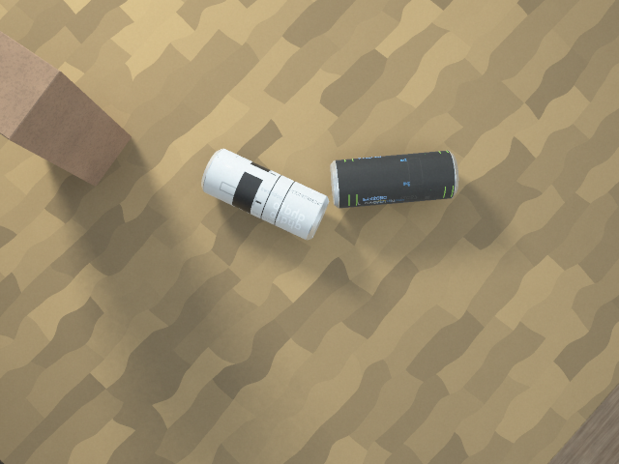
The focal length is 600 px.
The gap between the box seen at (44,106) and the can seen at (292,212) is 11 cm.
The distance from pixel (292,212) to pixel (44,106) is 26 cm.
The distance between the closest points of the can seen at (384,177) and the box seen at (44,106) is 23 cm.
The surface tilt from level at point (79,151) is 90 deg.
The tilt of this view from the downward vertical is 7 deg.
